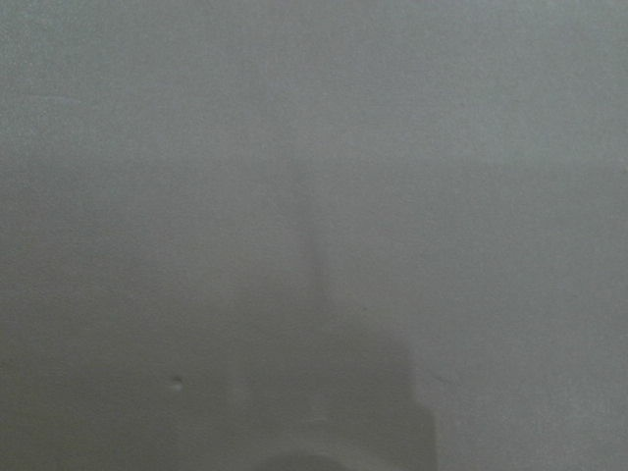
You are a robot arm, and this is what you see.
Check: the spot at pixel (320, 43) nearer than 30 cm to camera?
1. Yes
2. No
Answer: 1. Yes
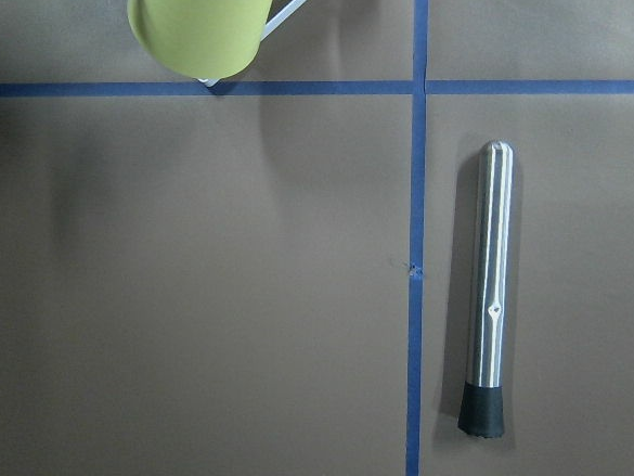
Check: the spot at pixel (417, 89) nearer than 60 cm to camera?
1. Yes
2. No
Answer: 1. Yes
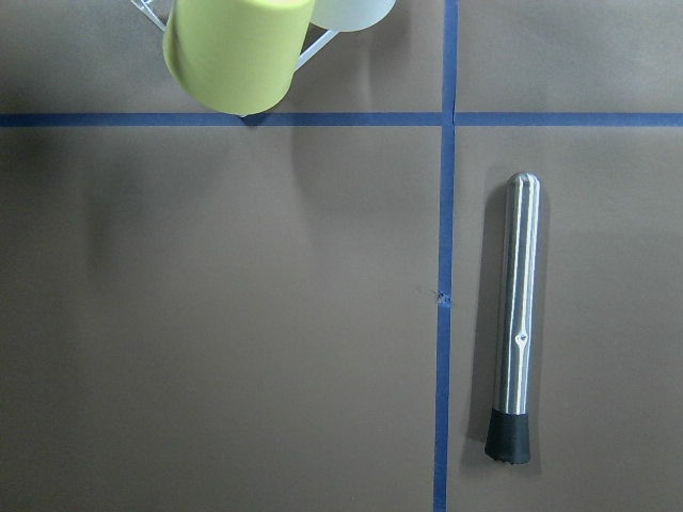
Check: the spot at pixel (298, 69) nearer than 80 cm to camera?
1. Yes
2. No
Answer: 1. Yes
